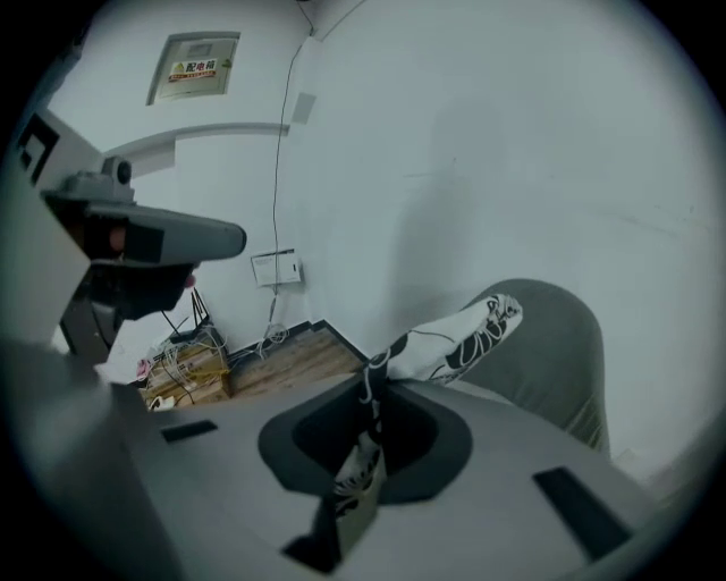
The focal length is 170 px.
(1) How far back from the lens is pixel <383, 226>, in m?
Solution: 0.616 m.
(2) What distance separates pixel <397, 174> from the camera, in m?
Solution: 0.506 m.
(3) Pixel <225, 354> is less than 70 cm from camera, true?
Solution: Nope.
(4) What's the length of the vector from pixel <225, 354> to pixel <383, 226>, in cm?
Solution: 115.7 cm.
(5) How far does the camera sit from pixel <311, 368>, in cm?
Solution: 99.9 cm.
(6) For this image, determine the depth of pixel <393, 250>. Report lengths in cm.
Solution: 61.3 cm.
